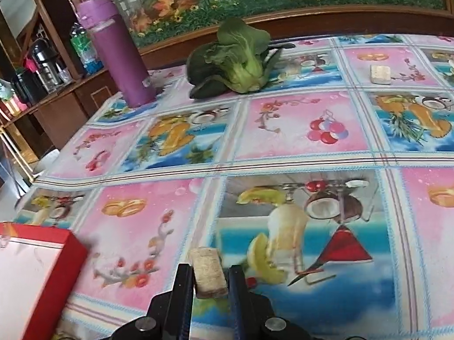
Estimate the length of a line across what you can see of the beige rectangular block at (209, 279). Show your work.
Physical size ≈ 2.5 cm
Endpoints: (204, 246), (213, 298)
Size in pixels = √((213 - 204)² + (298 - 246)²) = 53 px
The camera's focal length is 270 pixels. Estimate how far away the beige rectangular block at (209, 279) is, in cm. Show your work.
Distance = focal length × physical size / size in pixels = 270 × 2.5 / 53 = 12.7 cm
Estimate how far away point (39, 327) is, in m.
0.156
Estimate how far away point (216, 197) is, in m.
0.220
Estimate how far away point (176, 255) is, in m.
0.192
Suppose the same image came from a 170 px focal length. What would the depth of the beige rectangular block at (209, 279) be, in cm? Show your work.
Distance = focal length × physical size / size in pixels = 170 × 2.5 / 53 = 8.0 cm
